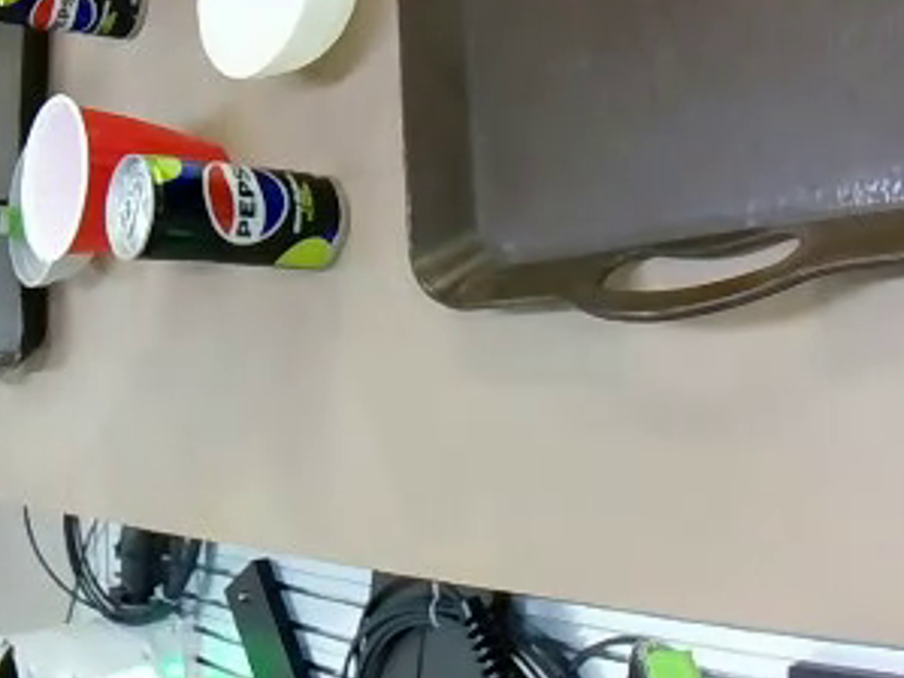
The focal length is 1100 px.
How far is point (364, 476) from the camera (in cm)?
56.1
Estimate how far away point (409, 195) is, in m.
0.482
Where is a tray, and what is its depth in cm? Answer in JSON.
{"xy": [715, 16], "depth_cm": 37.5}
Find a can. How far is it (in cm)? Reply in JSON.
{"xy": [179, 210], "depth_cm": 51.0}
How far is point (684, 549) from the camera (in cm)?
40.0
